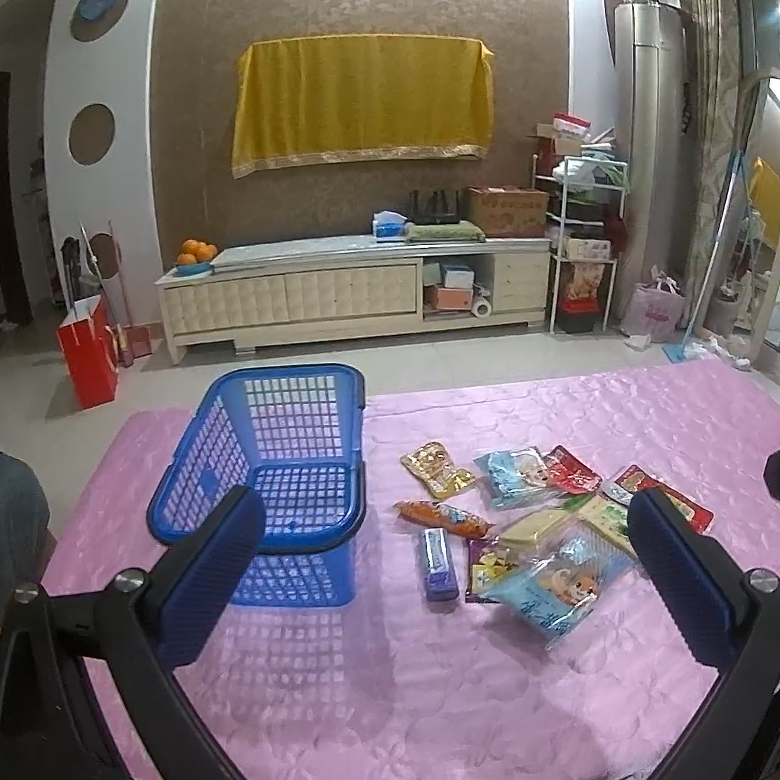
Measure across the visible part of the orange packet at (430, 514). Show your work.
True size ≈ 10.3 cm
Opposite edges: (395, 504), (489, 531)
Size in pixels = √((489 - 395)² + (531 - 504)²) = 98 px
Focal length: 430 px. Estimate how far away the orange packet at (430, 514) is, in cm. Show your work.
Distance from the camera = focal length × true size / size in pixels = 430 × 10.3 / 98 = 45.2 cm
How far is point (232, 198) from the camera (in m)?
1.762
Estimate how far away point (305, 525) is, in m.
0.434
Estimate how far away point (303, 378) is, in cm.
49.1
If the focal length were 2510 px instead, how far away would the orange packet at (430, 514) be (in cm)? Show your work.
Distance from the camera = focal length × true size / size in pixels = 2510 × 10.3 / 98 = 263.8 cm
